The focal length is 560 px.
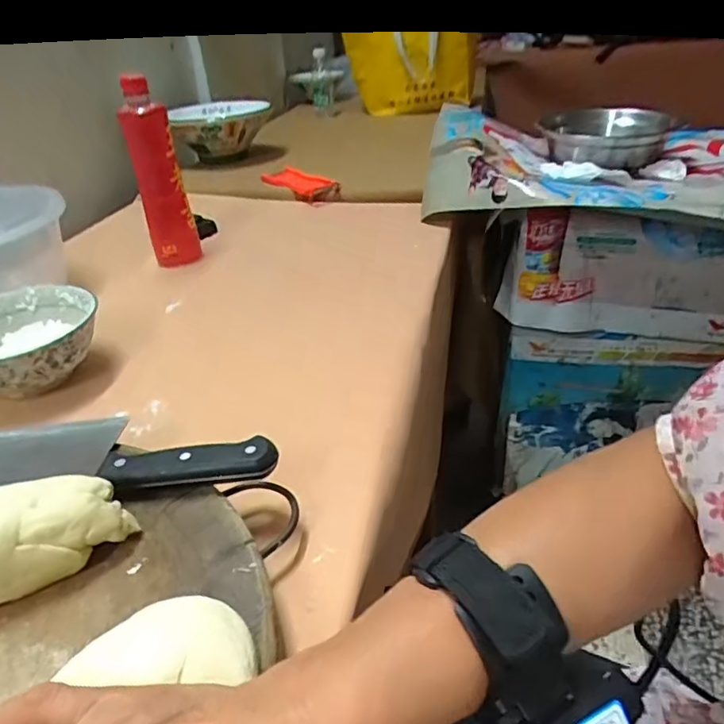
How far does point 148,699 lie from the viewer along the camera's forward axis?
0.663ft

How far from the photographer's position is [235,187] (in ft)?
3.345

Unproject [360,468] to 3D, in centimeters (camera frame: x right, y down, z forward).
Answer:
(-0.1, 8.0, 42.1)

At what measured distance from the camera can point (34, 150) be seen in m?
0.926

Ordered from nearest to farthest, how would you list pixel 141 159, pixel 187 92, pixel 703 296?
pixel 141 159
pixel 703 296
pixel 187 92

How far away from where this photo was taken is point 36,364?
1.587ft

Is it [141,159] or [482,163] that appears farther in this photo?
[482,163]

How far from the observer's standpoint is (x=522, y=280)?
857mm

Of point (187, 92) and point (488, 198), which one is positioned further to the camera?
point (187, 92)

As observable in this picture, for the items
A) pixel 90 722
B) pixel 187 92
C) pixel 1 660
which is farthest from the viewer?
pixel 187 92

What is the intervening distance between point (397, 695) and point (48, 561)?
7.82 inches

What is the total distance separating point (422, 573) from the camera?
22.8 cm

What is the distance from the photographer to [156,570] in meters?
0.308

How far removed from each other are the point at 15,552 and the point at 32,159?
2.859ft

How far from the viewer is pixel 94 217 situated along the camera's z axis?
1.006 meters

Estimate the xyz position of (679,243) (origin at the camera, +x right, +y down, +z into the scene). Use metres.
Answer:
(0.439, -0.164, 0.778)

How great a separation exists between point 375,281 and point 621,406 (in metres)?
0.458

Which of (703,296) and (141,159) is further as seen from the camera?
(703,296)

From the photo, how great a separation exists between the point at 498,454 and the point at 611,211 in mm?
497

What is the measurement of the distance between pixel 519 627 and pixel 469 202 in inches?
27.20

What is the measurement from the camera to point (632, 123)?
87.2cm

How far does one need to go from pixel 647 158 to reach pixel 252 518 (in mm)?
786

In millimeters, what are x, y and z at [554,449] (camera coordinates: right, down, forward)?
(345, 157, 1011)
